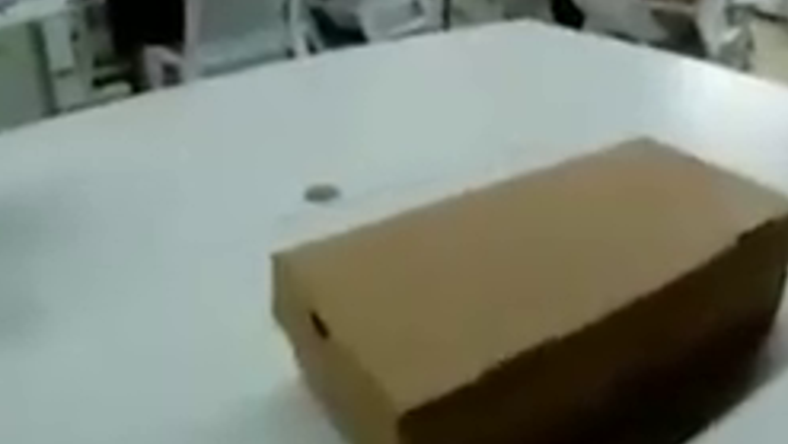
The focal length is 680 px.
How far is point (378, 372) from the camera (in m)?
0.281
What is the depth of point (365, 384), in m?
0.286
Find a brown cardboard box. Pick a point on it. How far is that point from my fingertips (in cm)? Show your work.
Where the fingertips would meet: at (478, 429), depth ≈ 12.4 cm
Brown cardboard box: at (496, 324), depth ≈ 31.1 cm
Ahead = object depth - fingertip depth = 31.1 - 12.4 = 18.7 cm
Right of the fingertips ≈ 0.5 cm
Down from the fingertips ≈ 2.2 cm
Distance = √(ahead² + right² + down²) = √(18.7² + 0.5² + 2.2²) = 18.8 cm
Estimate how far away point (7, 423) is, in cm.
34.4
